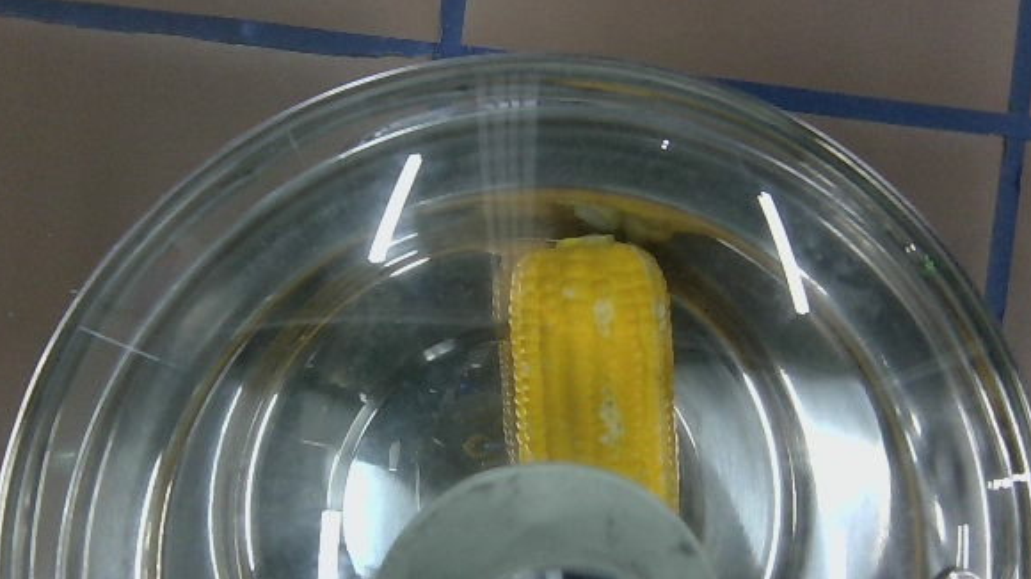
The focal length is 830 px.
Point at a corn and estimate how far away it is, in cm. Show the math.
Location: (589, 308)
Edges: (511, 374), (673, 372)
Span in the image = √((673 − 511)² + (374 − 372)²) = 162 px
Real span ≈ 4.8 cm
Depth = focal length × real span ÷ span in the image = 830 × 4.8 ÷ 162 = 24.6 cm
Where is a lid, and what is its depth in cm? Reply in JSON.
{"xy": [288, 467], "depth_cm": 21.6}
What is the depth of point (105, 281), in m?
0.175
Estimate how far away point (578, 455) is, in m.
0.243
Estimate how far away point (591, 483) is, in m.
0.148
